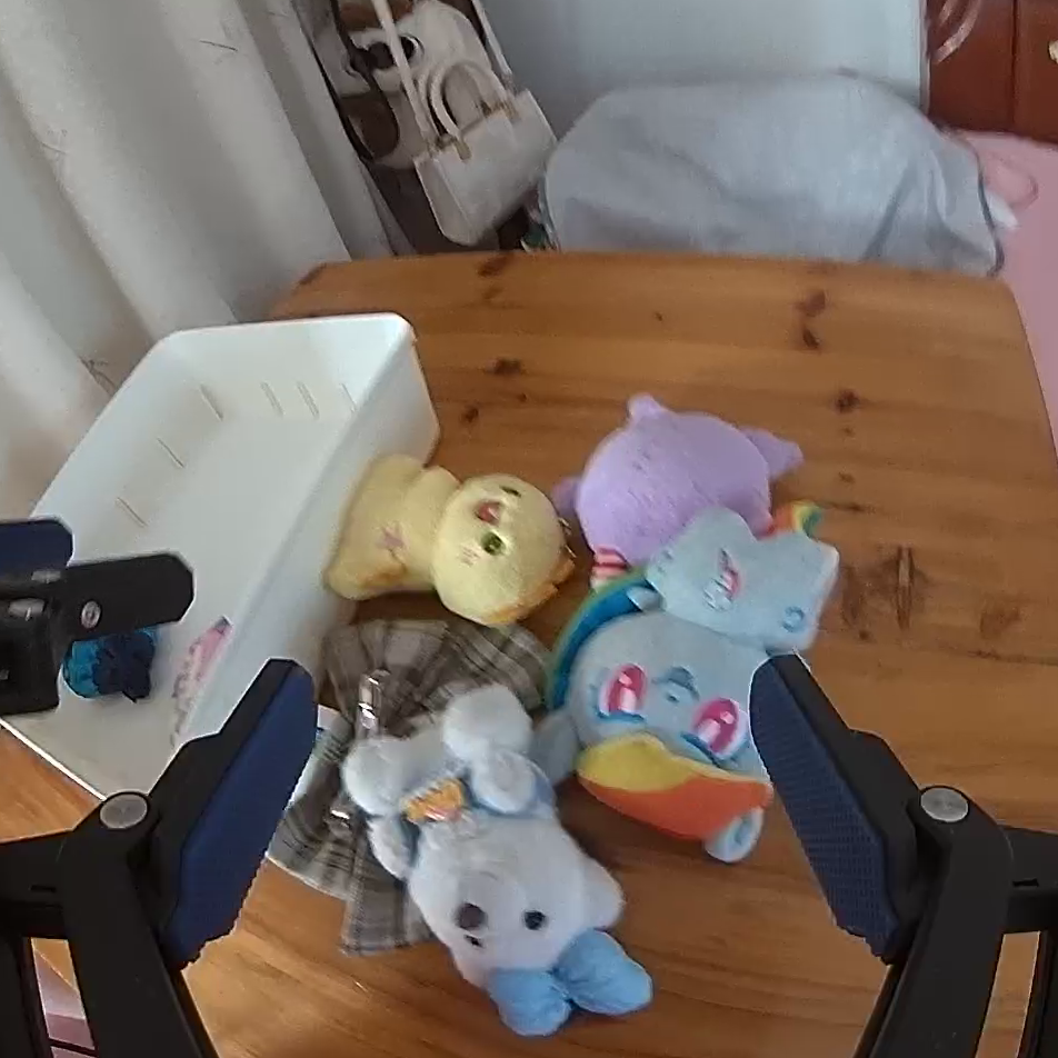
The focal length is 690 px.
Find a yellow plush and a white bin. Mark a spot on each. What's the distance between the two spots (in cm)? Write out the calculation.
Yellow plush: pixel (485, 544), depth ≈ 31.5 cm
White bin: pixel (232, 453), depth ≈ 49.1 cm
Offset across the image ≈ 21.5 cm
Depth offset = 49.1 - 31.5 = 17.6 cm
Distance = √(offset across the image² + depth offset²) = √(21.5² + 17.6²) = 27.8 cm
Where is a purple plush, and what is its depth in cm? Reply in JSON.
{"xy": [665, 463], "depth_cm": 30.1}
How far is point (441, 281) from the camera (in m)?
0.581
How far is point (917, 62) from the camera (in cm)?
80.0
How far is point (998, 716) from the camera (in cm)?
24.7
